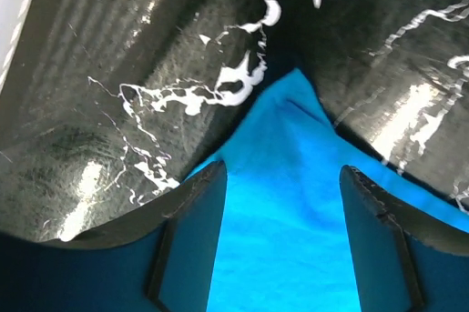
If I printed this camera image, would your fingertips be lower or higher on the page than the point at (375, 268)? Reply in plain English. The fingertips are higher in the camera image.
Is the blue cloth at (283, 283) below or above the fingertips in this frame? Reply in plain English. In the frame, the blue cloth at (283, 283) is below the fingertips.
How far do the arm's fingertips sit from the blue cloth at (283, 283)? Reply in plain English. The gap between the jaw tips and the blue cloth at (283, 283) is about 11.0 cm.
